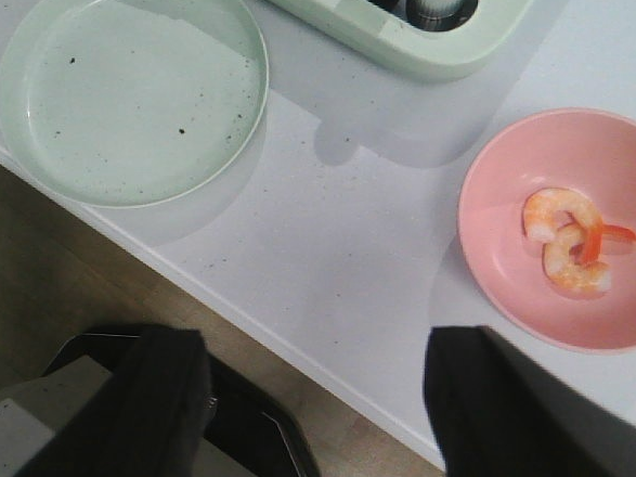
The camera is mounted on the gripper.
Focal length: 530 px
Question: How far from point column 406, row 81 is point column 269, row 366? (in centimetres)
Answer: 80.2 cm

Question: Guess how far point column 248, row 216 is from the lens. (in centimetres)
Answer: 35.2 cm

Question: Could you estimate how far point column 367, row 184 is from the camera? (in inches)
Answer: 14.0 in

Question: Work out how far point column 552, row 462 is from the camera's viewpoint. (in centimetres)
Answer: 7.3 cm

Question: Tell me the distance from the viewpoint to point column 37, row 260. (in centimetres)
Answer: 117.2 cm

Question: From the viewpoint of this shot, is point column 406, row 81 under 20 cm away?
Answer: nope

